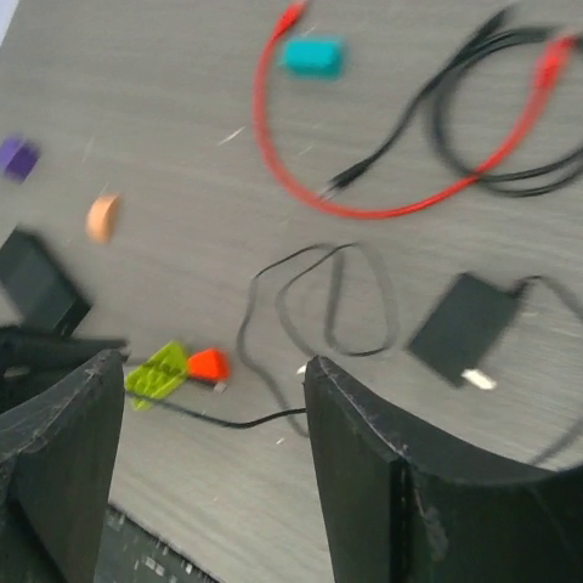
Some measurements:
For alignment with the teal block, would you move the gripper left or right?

right

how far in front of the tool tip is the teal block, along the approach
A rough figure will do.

380 millimeters

